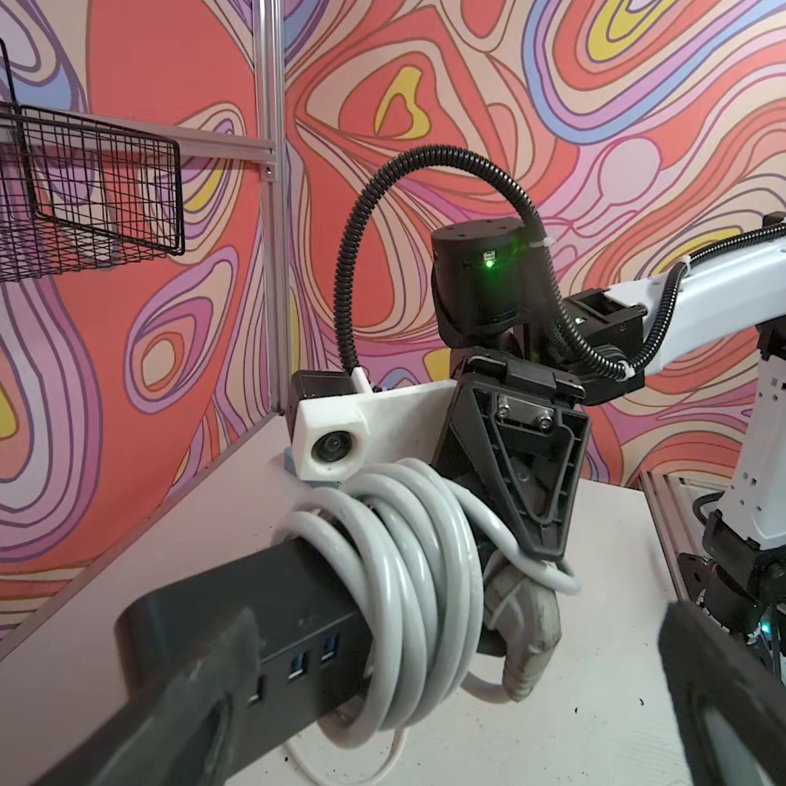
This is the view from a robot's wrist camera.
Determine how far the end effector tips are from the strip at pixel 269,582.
It's 0.064 meters.
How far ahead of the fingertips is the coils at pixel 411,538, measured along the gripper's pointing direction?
About 0.039 meters.
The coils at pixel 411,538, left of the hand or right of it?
My answer: left.
